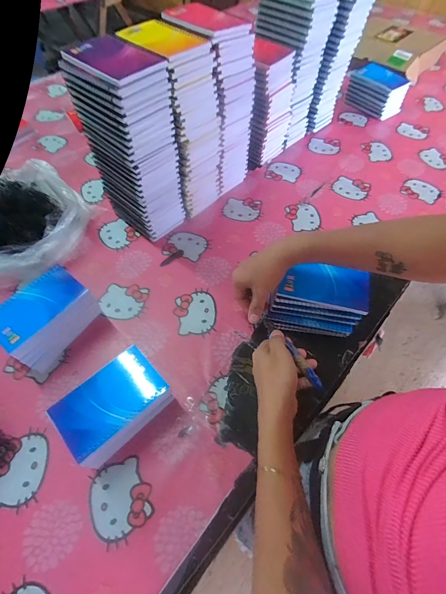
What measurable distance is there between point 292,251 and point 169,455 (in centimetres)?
31.5

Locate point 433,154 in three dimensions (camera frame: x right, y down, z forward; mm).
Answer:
(533, -361, 782)

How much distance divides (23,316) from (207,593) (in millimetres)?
1138

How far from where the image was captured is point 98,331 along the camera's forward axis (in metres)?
0.516

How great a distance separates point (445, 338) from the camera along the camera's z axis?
1.535 metres

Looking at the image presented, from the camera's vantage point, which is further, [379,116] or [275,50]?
[379,116]

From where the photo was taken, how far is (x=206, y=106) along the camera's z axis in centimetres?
50.9

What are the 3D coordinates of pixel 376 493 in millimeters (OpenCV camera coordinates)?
(129, 166, 261)

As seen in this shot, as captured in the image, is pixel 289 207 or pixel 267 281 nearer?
pixel 267 281

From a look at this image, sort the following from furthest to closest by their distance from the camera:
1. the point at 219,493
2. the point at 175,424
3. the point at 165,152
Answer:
1. the point at 165,152
2. the point at 175,424
3. the point at 219,493

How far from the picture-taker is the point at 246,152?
2.226 feet

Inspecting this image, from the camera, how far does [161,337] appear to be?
0.506 meters

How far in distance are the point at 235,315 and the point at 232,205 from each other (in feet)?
0.907

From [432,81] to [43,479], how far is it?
4.735 ft

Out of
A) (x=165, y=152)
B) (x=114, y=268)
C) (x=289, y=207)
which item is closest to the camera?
(x=165, y=152)

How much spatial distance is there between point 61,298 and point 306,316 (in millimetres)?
371

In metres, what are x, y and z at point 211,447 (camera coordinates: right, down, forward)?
(-0.016, 0.203, 0.417)

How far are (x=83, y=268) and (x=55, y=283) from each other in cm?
11.8

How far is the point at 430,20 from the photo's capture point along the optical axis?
53.65 inches

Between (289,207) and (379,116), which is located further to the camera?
(379,116)

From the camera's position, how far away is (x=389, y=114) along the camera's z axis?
34.67 inches

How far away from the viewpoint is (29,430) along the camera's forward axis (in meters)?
0.430

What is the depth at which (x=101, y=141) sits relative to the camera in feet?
1.628
